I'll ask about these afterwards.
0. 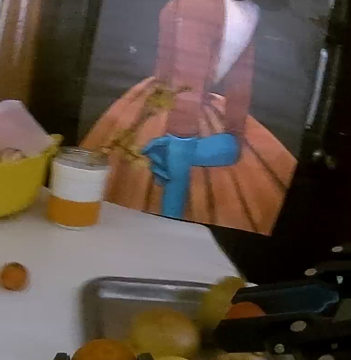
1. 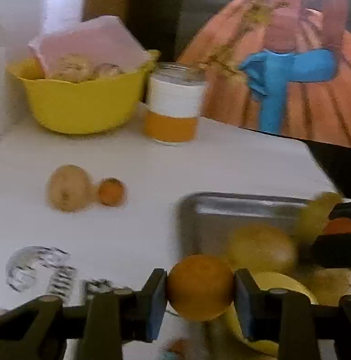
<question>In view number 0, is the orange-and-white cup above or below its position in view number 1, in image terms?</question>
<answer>below</answer>
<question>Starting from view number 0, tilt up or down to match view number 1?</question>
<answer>down</answer>
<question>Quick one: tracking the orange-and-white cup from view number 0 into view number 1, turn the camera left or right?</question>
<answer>right</answer>
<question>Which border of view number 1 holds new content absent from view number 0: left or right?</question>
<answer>left</answer>
